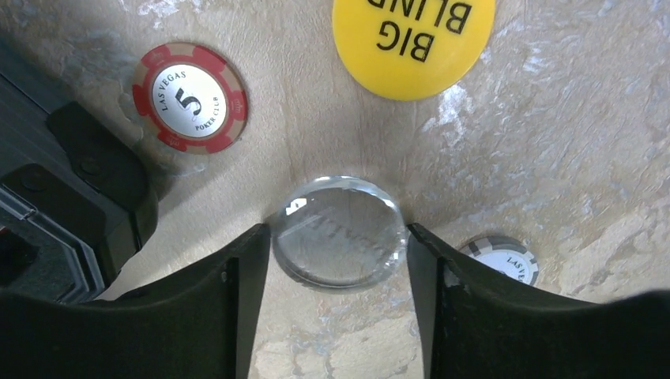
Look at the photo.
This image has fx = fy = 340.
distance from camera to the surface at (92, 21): 111 millimetres
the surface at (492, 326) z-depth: 66 millimetres
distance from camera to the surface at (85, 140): 109 millimetres
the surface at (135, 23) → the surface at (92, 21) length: 14 millimetres
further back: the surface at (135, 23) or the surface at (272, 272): the surface at (272, 272)
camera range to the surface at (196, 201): 145 millimetres
